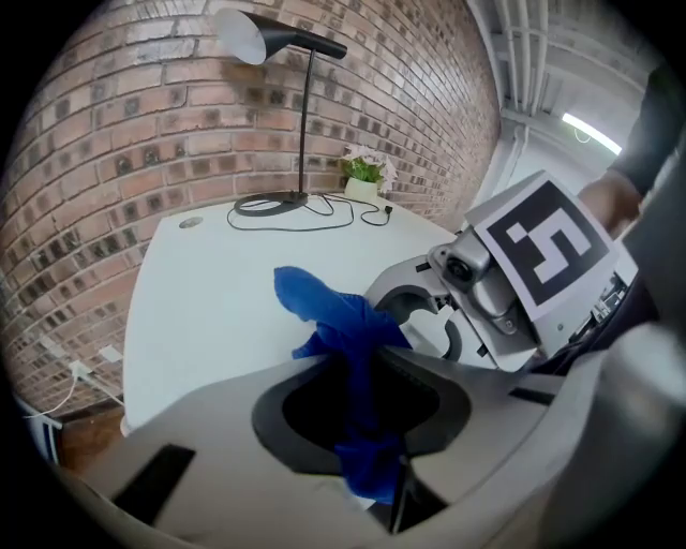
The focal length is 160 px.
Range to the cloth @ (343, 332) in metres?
about 0.099 metres

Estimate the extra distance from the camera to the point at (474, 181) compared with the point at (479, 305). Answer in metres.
about 1.841 metres

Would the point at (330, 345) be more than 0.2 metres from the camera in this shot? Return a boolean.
false

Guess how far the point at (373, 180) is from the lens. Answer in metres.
about 0.537 metres

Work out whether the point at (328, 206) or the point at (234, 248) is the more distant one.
the point at (328, 206)

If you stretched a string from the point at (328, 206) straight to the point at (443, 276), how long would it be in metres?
about 0.425 metres

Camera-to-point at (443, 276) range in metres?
about 0.112 metres

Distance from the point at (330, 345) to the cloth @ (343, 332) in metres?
about 0.013 metres

